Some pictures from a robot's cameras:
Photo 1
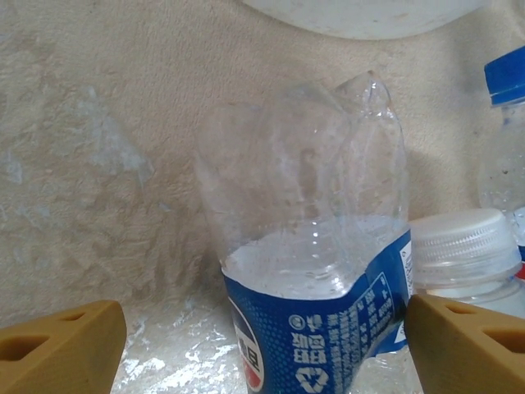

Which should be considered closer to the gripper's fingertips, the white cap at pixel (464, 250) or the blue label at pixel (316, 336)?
The blue label
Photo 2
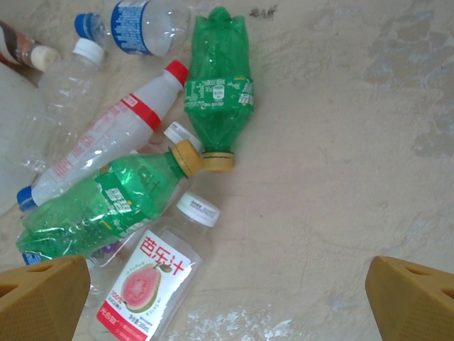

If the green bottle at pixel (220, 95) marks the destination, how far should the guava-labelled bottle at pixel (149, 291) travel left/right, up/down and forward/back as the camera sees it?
61 millimeters right, then 177 millimeters up, then 28 millimeters forward
